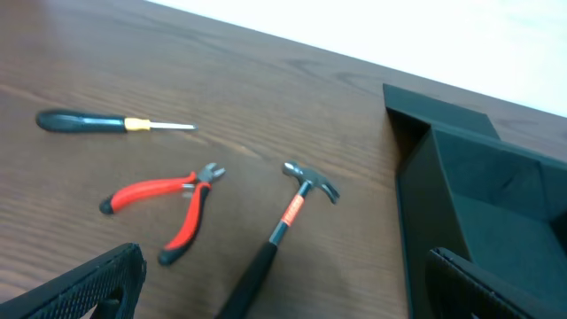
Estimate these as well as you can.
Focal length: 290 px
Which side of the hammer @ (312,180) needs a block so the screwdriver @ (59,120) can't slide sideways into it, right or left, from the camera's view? left
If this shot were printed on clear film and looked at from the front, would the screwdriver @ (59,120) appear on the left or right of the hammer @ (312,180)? left
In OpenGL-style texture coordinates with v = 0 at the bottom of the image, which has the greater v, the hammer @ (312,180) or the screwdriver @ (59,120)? the screwdriver
